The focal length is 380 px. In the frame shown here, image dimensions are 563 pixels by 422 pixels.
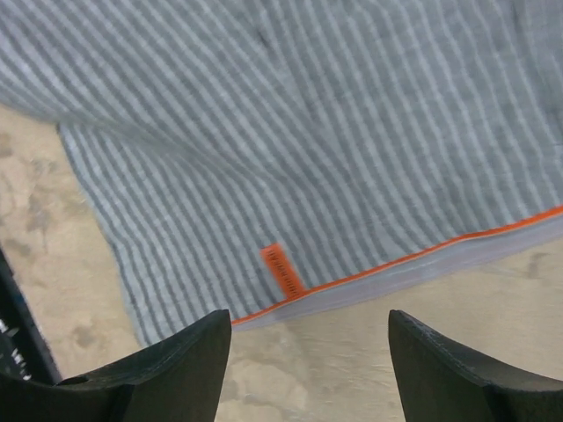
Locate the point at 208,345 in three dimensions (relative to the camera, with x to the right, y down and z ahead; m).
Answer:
(-0.021, 0.040, 0.114)

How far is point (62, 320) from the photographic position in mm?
214

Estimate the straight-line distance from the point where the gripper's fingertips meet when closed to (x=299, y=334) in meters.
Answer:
0.052

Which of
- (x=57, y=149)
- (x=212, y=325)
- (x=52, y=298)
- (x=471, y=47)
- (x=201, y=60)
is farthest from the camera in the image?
(x=52, y=298)

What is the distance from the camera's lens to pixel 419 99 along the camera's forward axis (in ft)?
0.509

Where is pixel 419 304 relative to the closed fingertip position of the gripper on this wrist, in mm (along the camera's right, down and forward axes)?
(55, 7, 31)

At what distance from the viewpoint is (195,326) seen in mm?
117

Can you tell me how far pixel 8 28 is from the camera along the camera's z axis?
0.179m

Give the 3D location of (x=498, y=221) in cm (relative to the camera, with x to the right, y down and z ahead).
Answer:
(9.6, 0.5, 16.1)

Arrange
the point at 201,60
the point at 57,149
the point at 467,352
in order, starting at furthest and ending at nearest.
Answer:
the point at 57,149, the point at 201,60, the point at 467,352

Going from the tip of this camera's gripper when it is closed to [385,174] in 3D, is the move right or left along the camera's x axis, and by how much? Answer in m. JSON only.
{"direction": "right", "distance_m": 0.035}

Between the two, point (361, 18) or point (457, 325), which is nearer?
point (361, 18)

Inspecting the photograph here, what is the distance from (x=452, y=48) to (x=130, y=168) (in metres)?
0.152

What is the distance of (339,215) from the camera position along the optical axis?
0.173 meters

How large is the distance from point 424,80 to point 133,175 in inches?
5.45

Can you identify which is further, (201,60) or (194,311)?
(194,311)

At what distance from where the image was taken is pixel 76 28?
0.577ft

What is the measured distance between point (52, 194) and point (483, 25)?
21.0cm

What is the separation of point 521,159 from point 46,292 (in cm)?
24.3

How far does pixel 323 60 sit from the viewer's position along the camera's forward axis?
159mm

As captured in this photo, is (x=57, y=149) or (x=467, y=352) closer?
(x=467, y=352)

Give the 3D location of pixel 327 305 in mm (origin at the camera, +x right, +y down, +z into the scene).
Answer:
(23, 46, 185)

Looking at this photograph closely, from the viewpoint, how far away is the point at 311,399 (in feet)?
0.654

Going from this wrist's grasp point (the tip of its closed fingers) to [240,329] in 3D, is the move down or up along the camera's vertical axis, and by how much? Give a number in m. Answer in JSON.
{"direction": "down", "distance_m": 0.023}

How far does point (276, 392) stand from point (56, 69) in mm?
189

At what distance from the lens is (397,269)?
0.174 metres

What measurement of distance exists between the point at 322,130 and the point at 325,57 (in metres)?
0.030
